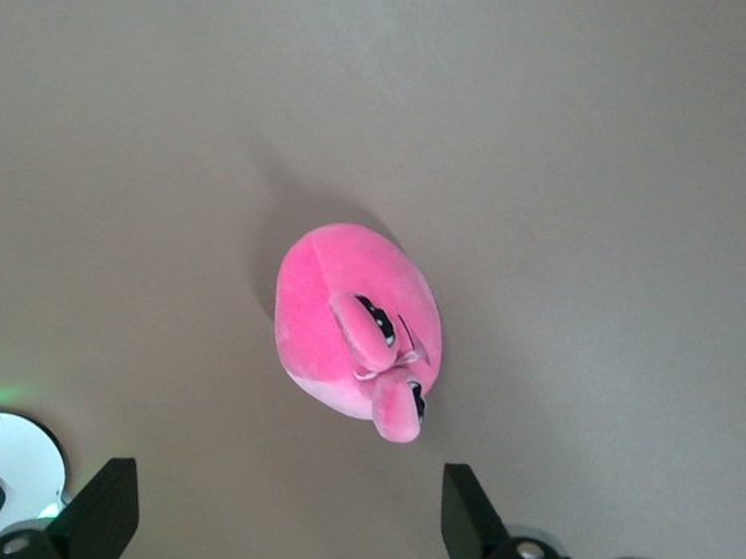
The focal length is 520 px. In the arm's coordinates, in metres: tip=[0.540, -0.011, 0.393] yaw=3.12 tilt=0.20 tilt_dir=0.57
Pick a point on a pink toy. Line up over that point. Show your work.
Pink toy: at (355, 310)
Where the gripper would land: (356, 330)
Error right in the picture: about -0.001 m
Error up in the picture: about 0.012 m
Picture right, in the arm's axes = (cos(yaw), sin(yaw)) = (cos(3.12), sin(3.12)) = (-1.000, 0.022)
Picture up, in the arm's axes = (-sin(yaw), cos(yaw)) = (-0.022, -1.000)
Move = error right * picture right + error up * picture up = -0.001 * (-1.000, 0.022) + 0.012 * (-0.022, -1.000) = (0.001, -0.012) m
Target = tip + move = (0.540, -0.011) + (0.001, -0.012) = (0.541, -0.023) m
Length of the move = sqrt(0.001^2 + (-0.012)^2) = 0.012 m
Lined up before moving (within 0.02 m)? 0.012 < 0.02, so yes
